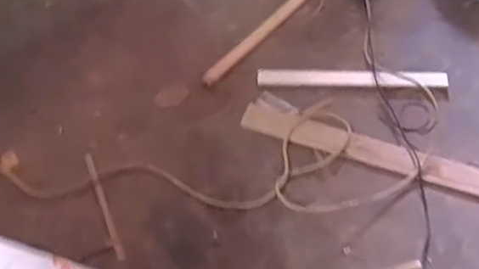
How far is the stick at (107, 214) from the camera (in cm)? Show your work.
Edge pixels: (86, 154), (122, 261)
True size ≈ 31.8 cm
Apparent size = √((122 - 86)² + (261 - 154)²) = 113 px
Focal length ≈ 570 px
Distance = focal length · true size / apparent size = 570 · 31.8 / 113 = 160.4 cm
